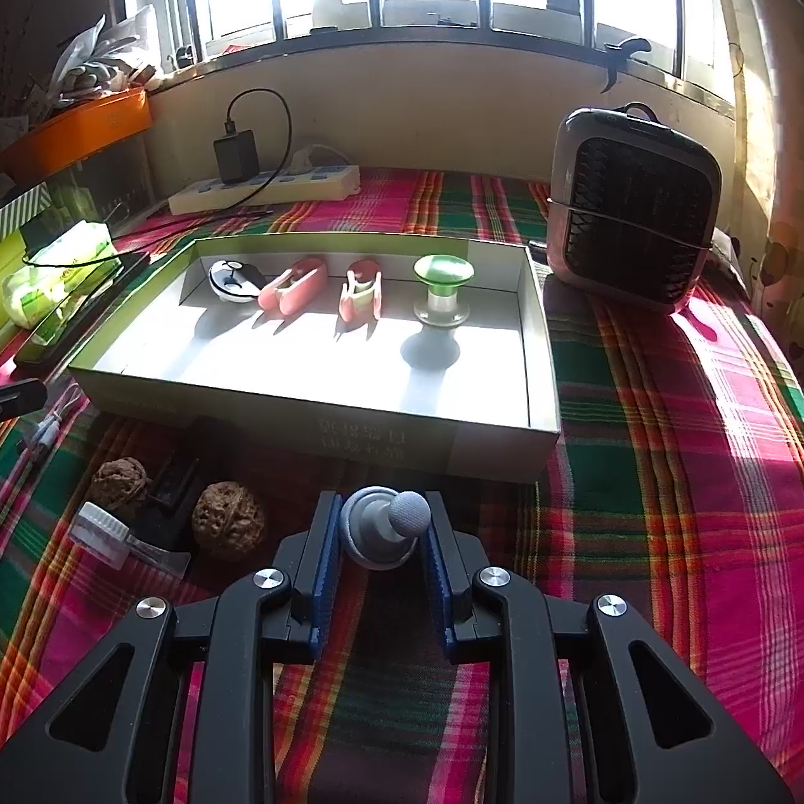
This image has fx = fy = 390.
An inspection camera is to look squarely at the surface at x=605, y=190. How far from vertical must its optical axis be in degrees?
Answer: 85°
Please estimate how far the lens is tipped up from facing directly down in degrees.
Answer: 42°
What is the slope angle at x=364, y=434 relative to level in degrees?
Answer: 89°
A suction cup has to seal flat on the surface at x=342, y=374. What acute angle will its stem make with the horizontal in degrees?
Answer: 90°
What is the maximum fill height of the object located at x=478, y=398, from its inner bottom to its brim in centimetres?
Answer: 3.5 centimetres
